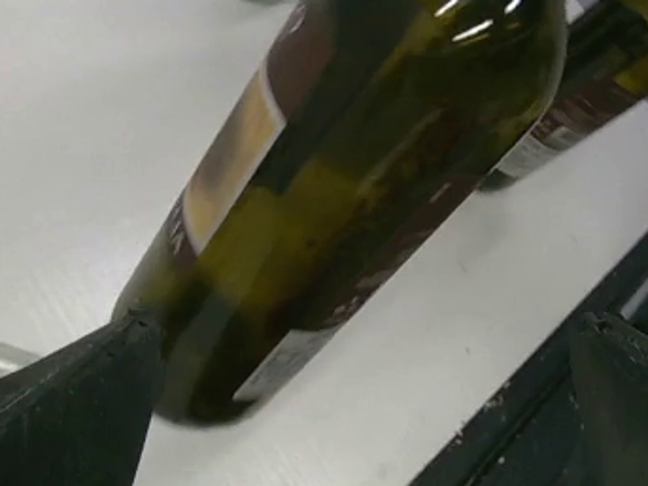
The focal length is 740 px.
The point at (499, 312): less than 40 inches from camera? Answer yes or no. yes
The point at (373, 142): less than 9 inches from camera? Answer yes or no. yes
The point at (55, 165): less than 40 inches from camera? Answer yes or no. yes
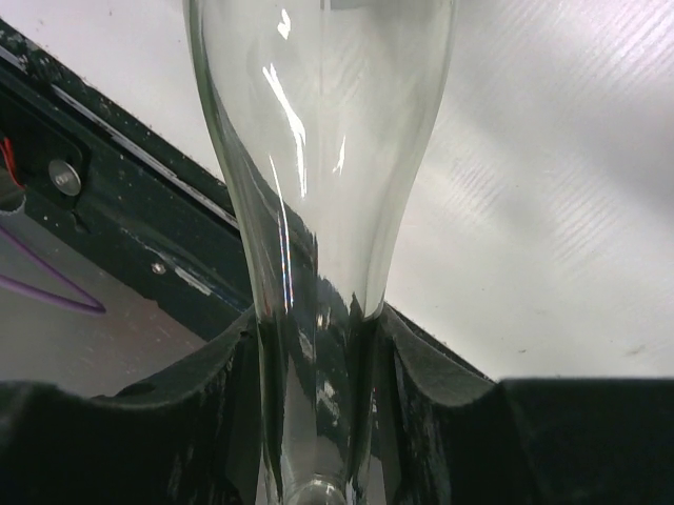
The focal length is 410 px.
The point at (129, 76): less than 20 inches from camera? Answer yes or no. yes
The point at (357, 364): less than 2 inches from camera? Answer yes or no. no
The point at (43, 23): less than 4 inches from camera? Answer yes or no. no
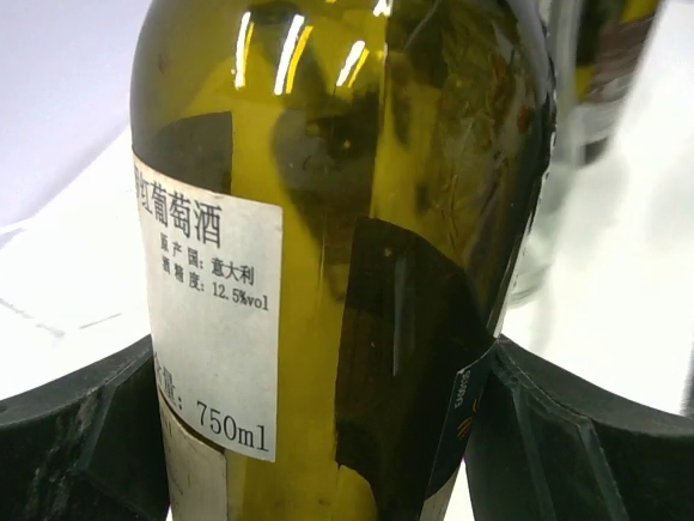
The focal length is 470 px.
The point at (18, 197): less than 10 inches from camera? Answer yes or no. no
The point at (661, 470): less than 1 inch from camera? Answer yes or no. no
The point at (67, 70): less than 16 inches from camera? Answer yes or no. no
